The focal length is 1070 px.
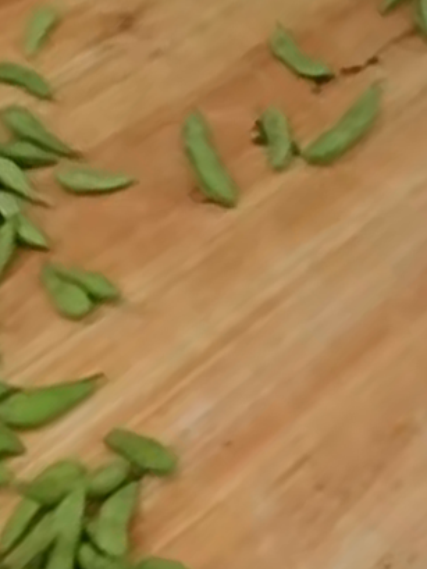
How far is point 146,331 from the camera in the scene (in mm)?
405

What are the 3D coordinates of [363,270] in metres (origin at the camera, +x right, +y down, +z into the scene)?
(0.059, -0.005, 0.416)

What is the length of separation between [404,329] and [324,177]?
0.272ft

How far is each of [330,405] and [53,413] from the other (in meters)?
0.098

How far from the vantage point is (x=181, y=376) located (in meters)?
0.391

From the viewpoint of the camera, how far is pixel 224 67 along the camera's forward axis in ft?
1.643

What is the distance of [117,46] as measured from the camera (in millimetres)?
516

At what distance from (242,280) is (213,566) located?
120mm

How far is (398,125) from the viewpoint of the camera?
46.6 cm

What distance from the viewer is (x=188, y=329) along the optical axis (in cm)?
40.5

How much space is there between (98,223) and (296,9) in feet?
0.538

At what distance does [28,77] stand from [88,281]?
0.449 feet

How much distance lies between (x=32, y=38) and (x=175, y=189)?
0.131m

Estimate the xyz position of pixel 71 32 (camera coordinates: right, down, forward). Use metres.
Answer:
(-0.068, -0.121, 0.526)

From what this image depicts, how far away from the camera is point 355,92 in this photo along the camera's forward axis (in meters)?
0.481

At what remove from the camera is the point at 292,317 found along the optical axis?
1.315 ft

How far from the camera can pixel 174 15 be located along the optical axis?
0.529 meters

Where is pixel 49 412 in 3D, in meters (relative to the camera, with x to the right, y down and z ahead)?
(-0.058, 0.046, 0.379)
